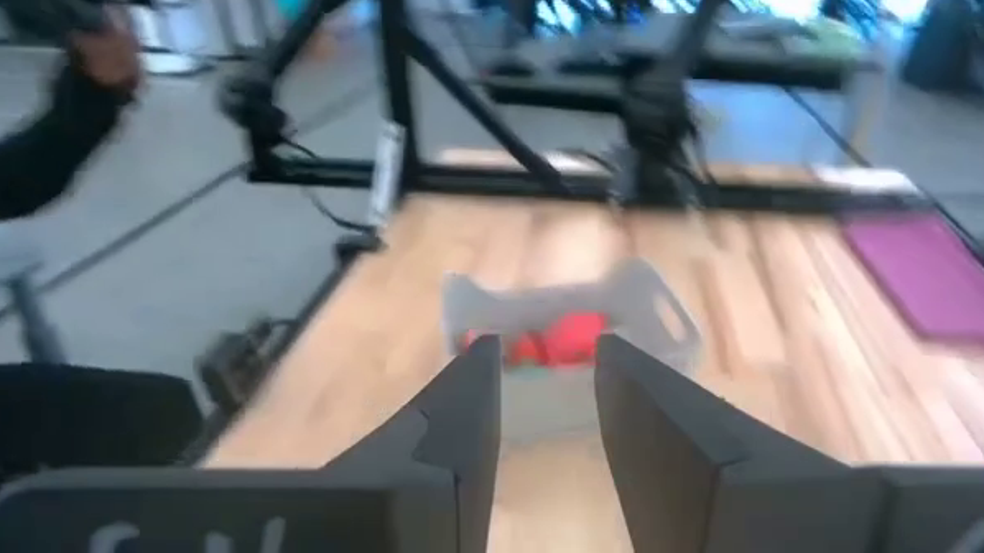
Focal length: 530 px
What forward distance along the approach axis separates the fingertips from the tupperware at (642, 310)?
35.0cm more.
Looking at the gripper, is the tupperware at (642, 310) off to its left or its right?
Should be right.
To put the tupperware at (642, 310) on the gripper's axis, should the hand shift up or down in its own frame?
Shift down.
